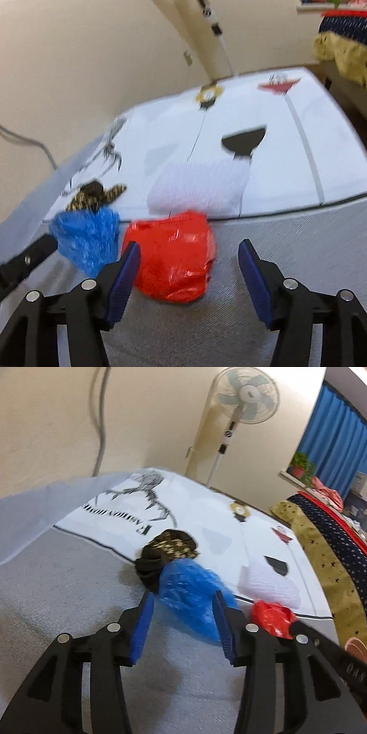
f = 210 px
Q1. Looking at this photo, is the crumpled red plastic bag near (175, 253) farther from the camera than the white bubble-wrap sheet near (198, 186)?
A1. Nope.

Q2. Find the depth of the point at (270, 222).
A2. 13.9 centimeters.

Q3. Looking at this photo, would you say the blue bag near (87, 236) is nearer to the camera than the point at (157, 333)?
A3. Nope.

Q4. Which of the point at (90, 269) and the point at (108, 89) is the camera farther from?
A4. The point at (108, 89).

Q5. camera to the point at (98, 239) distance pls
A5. 17.7 centimeters.

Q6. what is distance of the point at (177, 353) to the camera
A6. 9.7 centimeters.

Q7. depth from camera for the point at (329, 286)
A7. 8.6 centimeters.

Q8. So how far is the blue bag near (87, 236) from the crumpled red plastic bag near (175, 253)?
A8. 10.0 centimeters.

